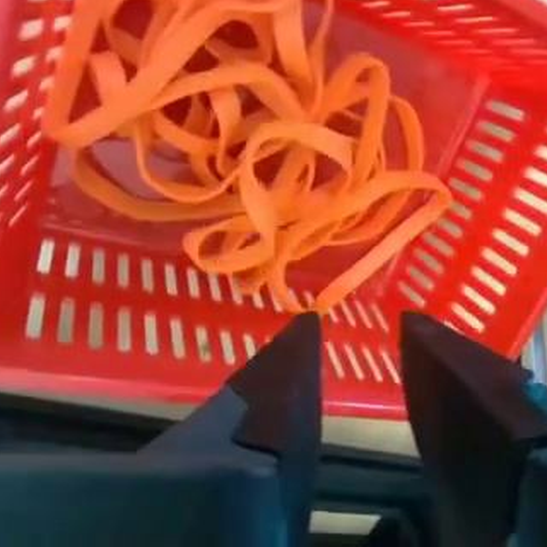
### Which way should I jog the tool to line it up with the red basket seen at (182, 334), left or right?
Should be left.

